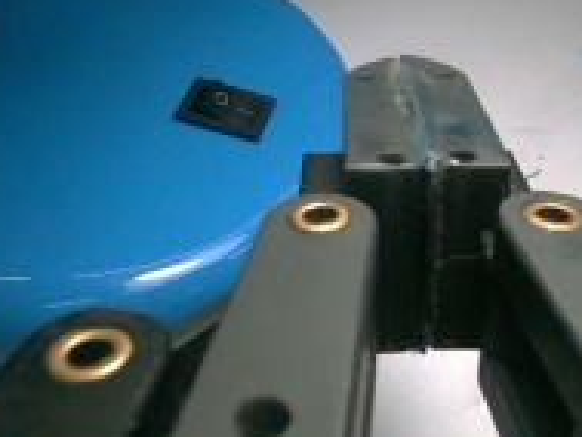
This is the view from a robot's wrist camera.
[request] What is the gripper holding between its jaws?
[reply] Nothing
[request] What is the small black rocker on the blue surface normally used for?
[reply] Turning something on or off
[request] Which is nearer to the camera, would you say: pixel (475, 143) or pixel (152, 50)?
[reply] Pixel (475, 143).
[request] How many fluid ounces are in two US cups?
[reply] There are 16 US fluid ounces in two US cups.
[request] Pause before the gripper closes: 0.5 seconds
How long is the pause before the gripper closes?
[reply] The pause is 0.5 seconds.
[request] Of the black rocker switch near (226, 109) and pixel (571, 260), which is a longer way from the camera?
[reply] The black rocker switch near (226, 109).
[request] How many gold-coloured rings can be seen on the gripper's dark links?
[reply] There are three gold-coloured rings in view.
